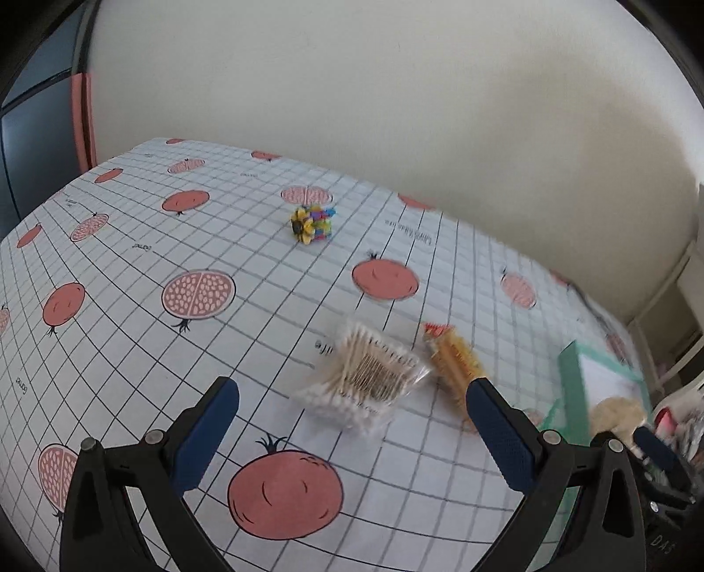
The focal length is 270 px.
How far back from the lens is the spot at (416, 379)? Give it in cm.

Around 18.1 centimeters.

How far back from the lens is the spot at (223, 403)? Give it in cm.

Around 8.7 centimeters.

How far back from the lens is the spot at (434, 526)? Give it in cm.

Around 12.9 centimeters.

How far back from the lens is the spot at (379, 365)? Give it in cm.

Around 17.6 centimeters.

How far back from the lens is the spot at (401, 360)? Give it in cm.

Around 18.4 centimeters.

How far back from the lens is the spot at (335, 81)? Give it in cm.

Around 38.1 centimeters.

